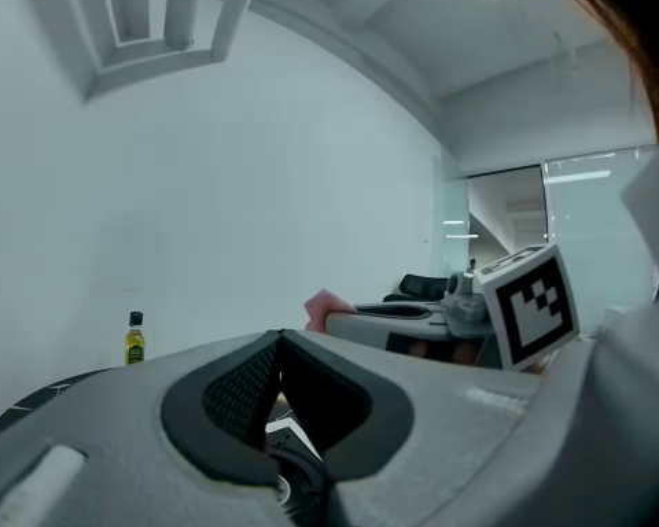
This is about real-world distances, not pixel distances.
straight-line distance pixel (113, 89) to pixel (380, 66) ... 2265 millimeters
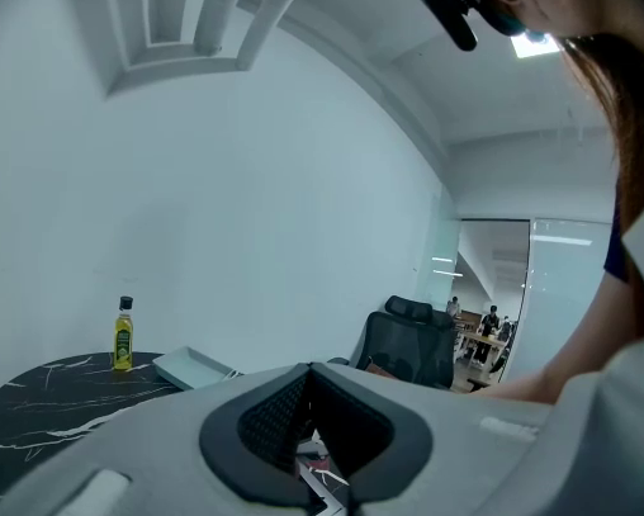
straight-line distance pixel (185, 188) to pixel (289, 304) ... 741 millimeters
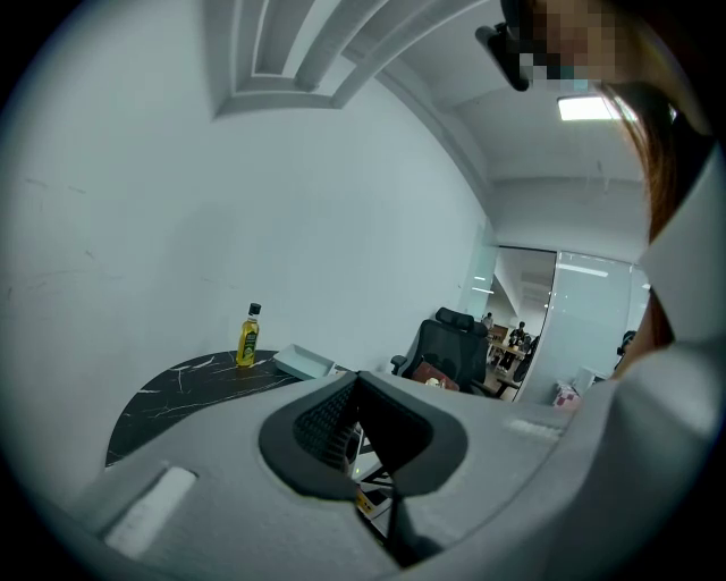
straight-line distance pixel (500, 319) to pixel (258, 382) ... 6018 millimeters
